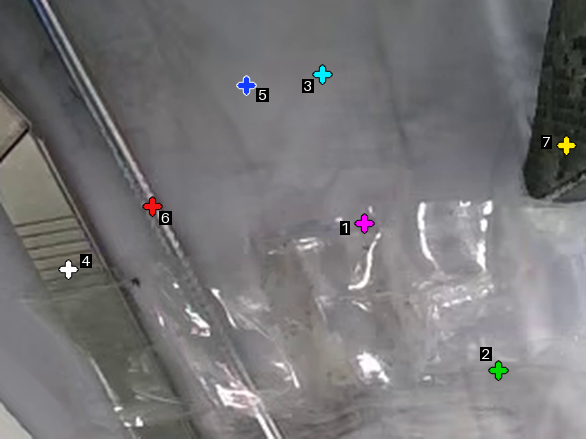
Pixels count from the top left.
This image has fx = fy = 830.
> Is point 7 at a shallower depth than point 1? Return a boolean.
true
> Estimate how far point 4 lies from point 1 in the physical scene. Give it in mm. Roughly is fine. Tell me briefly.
40 millimeters or so.
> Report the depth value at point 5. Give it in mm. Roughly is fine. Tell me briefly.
The depth is 96 millimeters.
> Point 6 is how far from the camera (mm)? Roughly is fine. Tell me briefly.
About 107 millimeters.
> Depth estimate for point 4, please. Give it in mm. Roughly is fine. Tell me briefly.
It's 112 millimeters away.
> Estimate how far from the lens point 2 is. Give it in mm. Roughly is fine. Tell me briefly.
It's about 129 millimeters away.
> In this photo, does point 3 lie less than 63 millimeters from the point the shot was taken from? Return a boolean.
false
